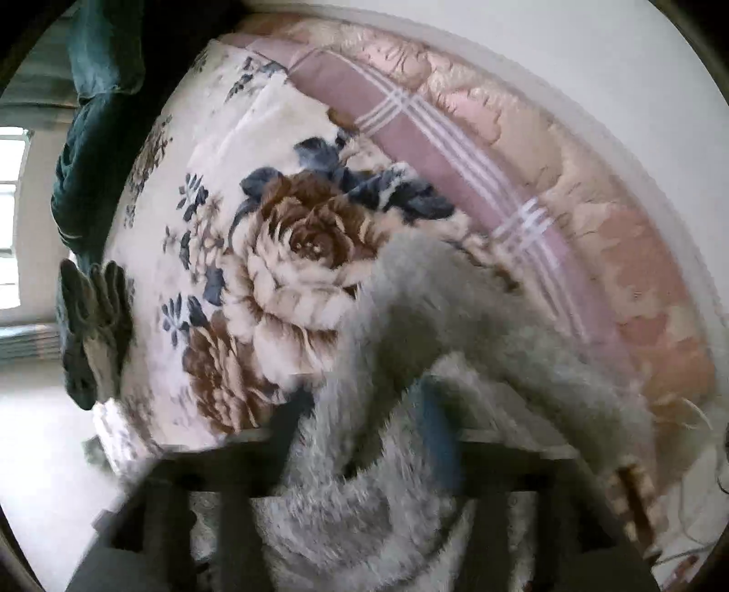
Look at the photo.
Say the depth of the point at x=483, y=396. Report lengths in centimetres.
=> The point at x=483, y=396 sits 9.4 cm from the camera.
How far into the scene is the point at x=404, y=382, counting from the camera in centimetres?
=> The estimated depth of the point at x=404, y=382 from the camera is 12.7 cm.
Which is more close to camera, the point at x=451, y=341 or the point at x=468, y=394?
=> Between the point at x=451, y=341 and the point at x=468, y=394, the one more in the foreground is the point at x=468, y=394.
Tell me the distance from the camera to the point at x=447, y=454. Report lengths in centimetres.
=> The image puts the point at x=447, y=454 at a depth of 7.1 cm.
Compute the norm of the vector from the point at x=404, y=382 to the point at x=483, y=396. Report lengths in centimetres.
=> The point at x=483, y=396 lies at a distance from the point at x=404, y=382 of about 4.1 cm.
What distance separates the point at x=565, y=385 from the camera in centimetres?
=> The camera sees the point at x=565, y=385 at a depth of 9.7 cm.
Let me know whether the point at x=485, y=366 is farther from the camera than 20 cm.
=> No.
